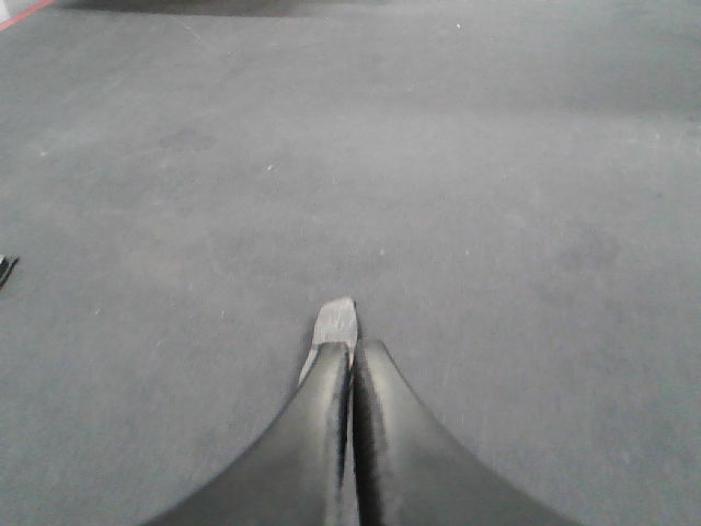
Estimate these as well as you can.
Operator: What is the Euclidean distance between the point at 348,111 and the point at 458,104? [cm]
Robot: 12.7 centimeters
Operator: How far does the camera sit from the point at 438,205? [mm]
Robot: 494 millimeters
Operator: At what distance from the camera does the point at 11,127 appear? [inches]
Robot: 26.5 inches
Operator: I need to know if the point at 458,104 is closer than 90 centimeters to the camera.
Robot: yep
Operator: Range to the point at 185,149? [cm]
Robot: 60.2 centimeters
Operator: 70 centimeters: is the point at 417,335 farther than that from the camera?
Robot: nope
